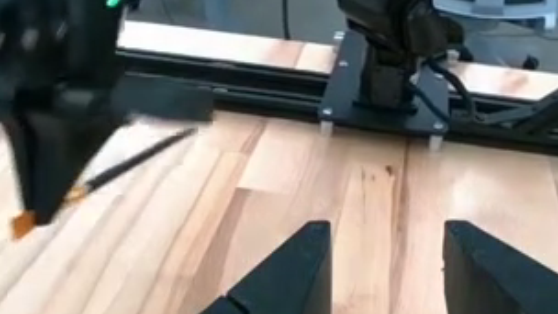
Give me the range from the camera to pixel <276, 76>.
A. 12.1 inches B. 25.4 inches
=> B
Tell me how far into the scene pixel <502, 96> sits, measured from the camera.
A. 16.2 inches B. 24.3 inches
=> B
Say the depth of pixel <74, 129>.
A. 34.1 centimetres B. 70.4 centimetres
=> A
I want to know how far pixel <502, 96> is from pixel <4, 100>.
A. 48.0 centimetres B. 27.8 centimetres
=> A
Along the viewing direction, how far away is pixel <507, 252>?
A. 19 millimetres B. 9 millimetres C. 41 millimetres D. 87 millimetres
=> D
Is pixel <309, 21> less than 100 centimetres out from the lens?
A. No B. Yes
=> A
